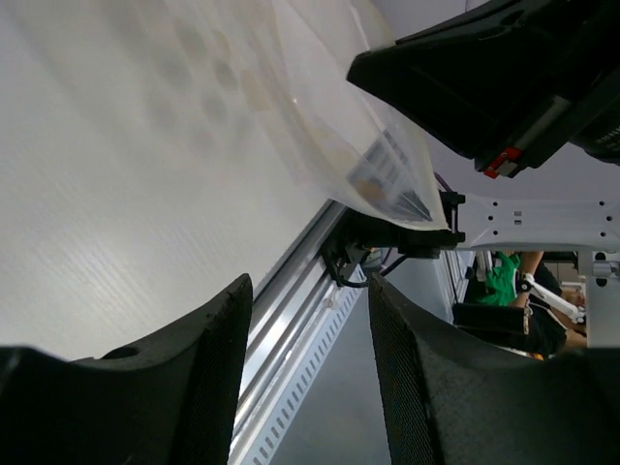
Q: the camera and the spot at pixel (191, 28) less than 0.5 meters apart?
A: yes
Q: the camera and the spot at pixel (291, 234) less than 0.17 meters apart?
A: no
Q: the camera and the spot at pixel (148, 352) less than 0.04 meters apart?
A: no
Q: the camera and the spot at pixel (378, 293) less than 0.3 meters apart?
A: yes
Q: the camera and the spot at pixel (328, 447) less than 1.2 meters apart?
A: yes
